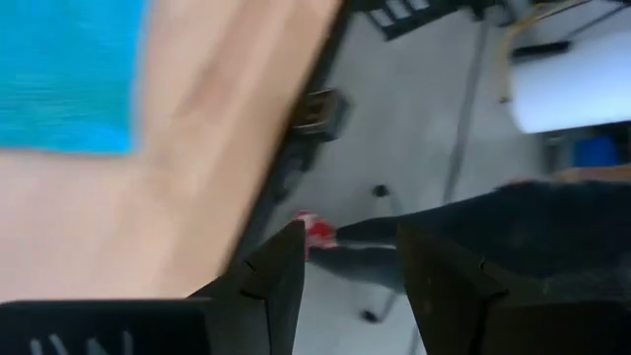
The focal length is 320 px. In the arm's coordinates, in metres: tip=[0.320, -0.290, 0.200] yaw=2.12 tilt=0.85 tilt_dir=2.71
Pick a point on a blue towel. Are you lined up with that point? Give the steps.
Blue towel: at (69, 38)
Spot straight below the gripper: (160, 220)
Error right in the image: about -0.066 m
Error up in the image: about 0.127 m
Image right, in the arm's axes = (cos(yaw), sin(yaw)) = (cos(2.12), sin(2.12)) = (-0.522, 0.853)
Image up, in the arm's axes = (-sin(yaw), cos(yaw)) = (-0.853, -0.522)
Move = error right * image right + error up * image up = -0.066 * (-0.522, 0.853) + 0.127 * (-0.853, -0.522) = (-0.074, -0.123) m
Target = tip + move = (0.320, -0.290) + (-0.074, -0.123) = (0.246, -0.413) m
Distance to move = sqrt((-0.074)^2 + (-0.123)^2) = 0.144 m
Lined up (within 0.02 m)? 0.144 >= 0.02, so no
